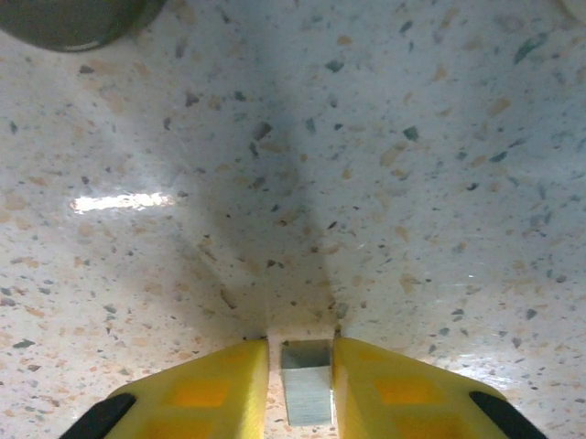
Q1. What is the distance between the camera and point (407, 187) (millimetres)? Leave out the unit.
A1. 68

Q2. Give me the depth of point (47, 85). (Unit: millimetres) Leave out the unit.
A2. 57

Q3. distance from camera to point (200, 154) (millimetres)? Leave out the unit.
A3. 63

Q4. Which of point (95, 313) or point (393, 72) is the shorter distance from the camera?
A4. point (393, 72)

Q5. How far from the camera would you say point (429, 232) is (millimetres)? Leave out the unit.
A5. 73

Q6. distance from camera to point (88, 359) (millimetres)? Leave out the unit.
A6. 92

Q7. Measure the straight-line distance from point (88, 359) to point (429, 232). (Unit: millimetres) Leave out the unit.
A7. 90

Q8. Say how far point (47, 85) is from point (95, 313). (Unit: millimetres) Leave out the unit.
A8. 51

